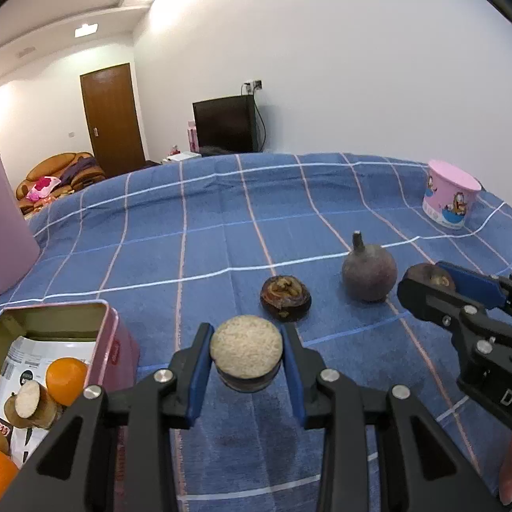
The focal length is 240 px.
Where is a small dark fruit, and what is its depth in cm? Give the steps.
Position in the image: (285, 296)
Opposite edges: (264, 282), (306, 312)
Apparent span = √((306 - 264)² + (312 - 282)²) = 52 px
True span ≈ 4.0 cm
Depth = focal length · true span / apparent span = 240 · 4.0 / 52 = 18.5 cm
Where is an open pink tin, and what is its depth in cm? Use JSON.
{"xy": [111, 326], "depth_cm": 13.2}
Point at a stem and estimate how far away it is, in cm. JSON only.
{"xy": [357, 242], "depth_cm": 17.4}
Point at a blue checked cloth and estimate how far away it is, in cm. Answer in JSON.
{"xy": [214, 236], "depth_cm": 28.1}
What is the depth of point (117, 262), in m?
0.26
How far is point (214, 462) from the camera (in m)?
0.10
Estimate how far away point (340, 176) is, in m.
0.33
